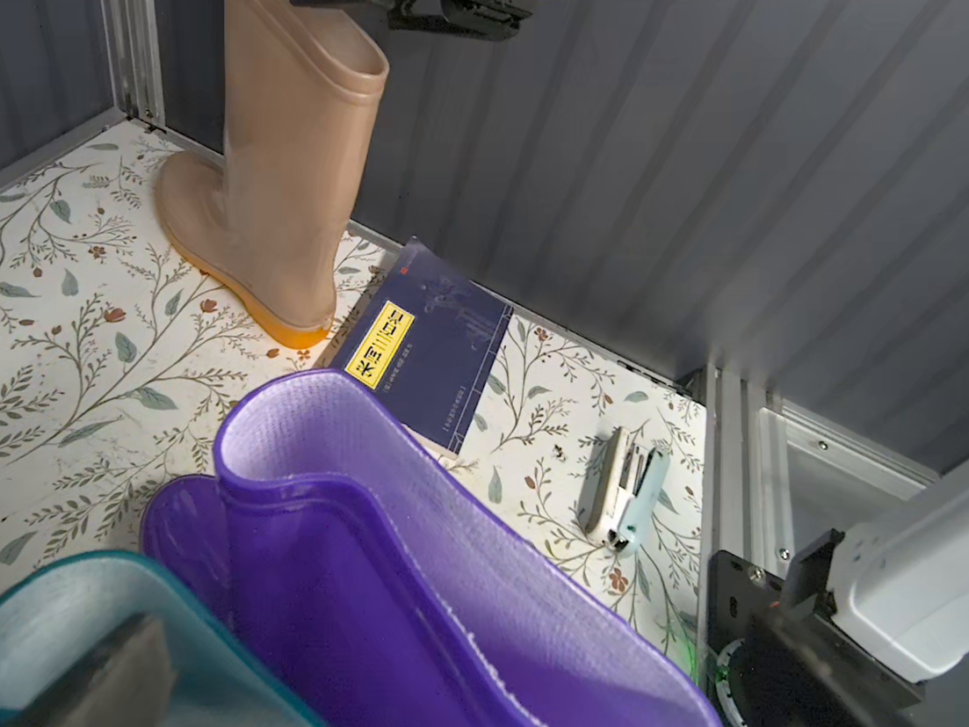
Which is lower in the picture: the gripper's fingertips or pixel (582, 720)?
Pixel (582, 720)
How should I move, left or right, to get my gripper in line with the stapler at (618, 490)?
Right
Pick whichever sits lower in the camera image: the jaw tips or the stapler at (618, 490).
The jaw tips
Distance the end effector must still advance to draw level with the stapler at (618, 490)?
Roughly 313 millimetres
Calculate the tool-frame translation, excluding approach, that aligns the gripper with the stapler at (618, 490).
Right 142 millimetres / down 267 millimetres
